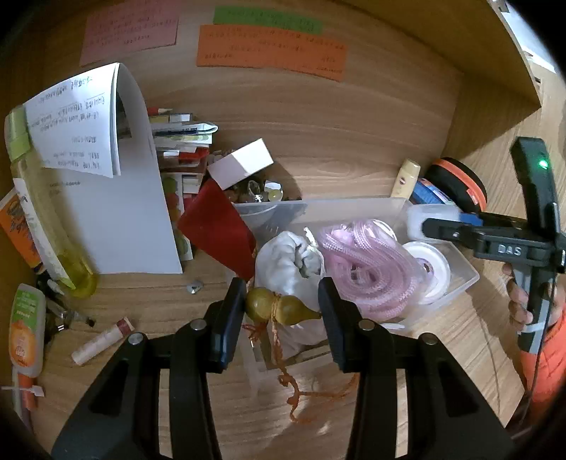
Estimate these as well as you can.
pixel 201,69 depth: 20.6 centimeters
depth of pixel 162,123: 18.4 centimeters
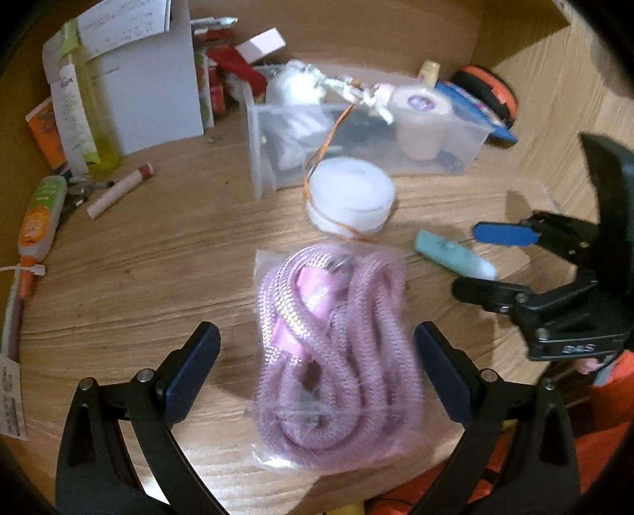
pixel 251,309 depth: 13.8 centimeters
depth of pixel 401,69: 35.4 centimeters
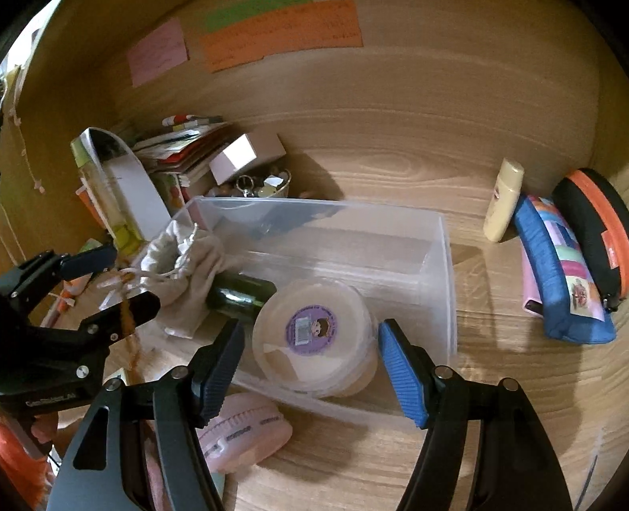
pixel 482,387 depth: 6.3 centimeters
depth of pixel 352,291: 13.1 centimeters
